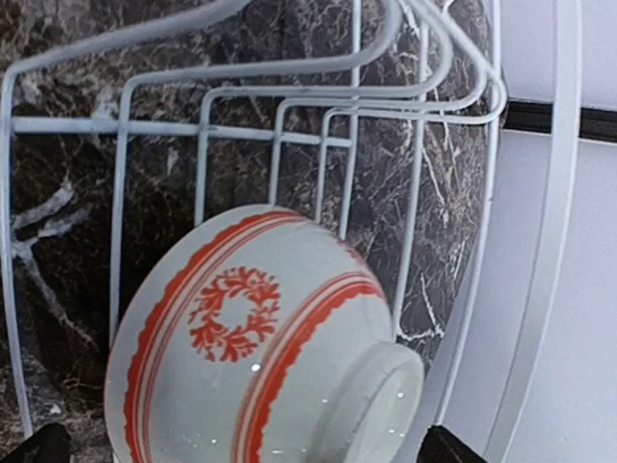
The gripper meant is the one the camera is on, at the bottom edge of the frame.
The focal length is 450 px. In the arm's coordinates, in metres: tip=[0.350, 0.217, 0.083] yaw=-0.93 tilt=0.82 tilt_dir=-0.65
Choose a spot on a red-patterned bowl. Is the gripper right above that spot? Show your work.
Red-patterned bowl: at (263, 389)
Where the gripper would land: (193, 422)
Error right in the picture ≈ 0.014 m
Error up in the picture ≈ 0.008 m
Picture right, in the arm's axes = (cos(yaw), sin(yaw)) = (cos(-0.93), sin(-0.93)) = (0.598, -0.802)
Picture up, in the arm's axes = (-sin(yaw), cos(yaw)) = (0.802, 0.598)
Move = error right · picture right + error up · picture up = 0.014 · (0.598, -0.802) + 0.008 · (0.802, 0.598) = (0.015, -0.006) m
New position = tip + move = (0.350, 0.217) + (0.015, -0.006) = (0.365, 0.211) m
Distance to move = √(0.015² + (-0.006)²) = 0.016 m
Lined up (within 0.02 m)? 0.016 < 0.02, so yes
